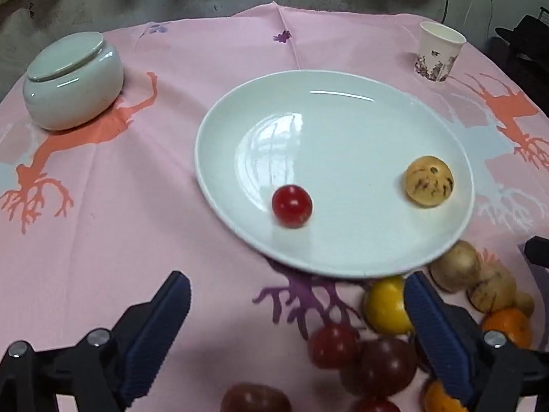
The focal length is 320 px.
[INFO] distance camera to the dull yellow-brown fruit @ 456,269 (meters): 0.203
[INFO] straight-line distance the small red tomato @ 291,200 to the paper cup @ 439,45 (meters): 0.323
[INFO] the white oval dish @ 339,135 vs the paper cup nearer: white oval dish
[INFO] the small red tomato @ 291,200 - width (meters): 0.029
